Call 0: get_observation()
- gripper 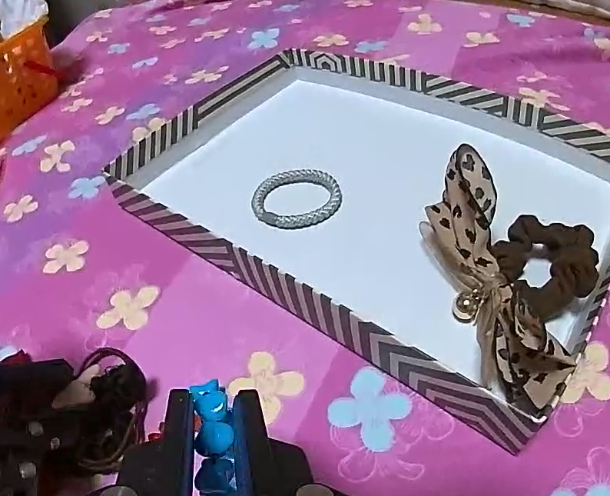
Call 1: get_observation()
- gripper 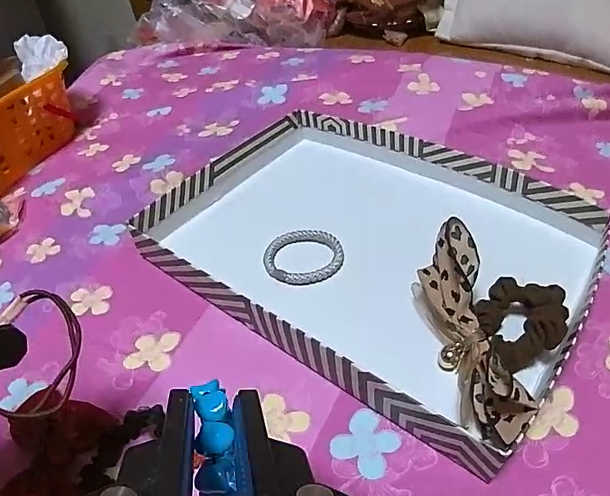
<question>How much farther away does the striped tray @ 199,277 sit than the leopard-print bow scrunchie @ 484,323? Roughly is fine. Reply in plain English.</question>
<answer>The striped tray @ 199,277 sits deeper in the scene than the leopard-print bow scrunchie @ 484,323, by 0.04 metres.</answer>
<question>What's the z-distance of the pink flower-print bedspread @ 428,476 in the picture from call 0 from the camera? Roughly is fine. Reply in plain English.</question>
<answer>The pink flower-print bedspread @ 428,476 in the picture from call 0 sits 0.19 metres from the camera.</answer>
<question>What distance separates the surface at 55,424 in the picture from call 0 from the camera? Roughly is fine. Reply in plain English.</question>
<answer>The distance from the camera to the surface at 55,424 in the picture from call 0 is 0.18 metres.</answer>
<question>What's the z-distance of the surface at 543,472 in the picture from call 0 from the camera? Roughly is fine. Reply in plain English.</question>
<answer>Seen from the camera, the surface at 543,472 in the picture from call 0 lies at a depth of 0.18 metres.</answer>
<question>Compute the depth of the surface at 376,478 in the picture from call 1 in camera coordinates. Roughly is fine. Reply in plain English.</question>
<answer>The distance between the lens and the surface at 376,478 in the picture from call 1 is 0.23 metres.</answer>
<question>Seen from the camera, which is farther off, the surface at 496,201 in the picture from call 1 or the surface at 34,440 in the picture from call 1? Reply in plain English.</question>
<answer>Of the surface at 496,201 in the picture from call 1 and the surface at 34,440 in the picture from call 1, the camera is farther from the surface at 496,201 in the picture from call 1.</answer>
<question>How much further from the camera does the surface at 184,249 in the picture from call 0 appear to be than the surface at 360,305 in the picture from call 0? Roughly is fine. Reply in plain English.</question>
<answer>Along the viewing axis, the surface at 184,249 in the picture from call 0 lies beyond the surface at 360,305 in the picture from call 0 by 0.05 metres.</answer>
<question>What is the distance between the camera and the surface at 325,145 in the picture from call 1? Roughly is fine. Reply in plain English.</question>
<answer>Relative to the camera, the surface at 325,145 in the picture from call 1 sits at a depth of 0.49 metres.</answer>
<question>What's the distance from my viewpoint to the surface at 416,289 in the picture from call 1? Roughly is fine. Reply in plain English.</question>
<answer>The depth of the surface at 416,289 in the picture from call 1 is 0.33 metres.</answer>
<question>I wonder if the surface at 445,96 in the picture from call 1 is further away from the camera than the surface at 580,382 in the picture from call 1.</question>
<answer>yes</answer>
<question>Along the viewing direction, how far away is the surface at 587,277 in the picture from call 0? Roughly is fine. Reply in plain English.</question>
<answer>The picture puts the surface at 587,277 in the picture from call 0 at a depth of 0.21 metres.</answer>
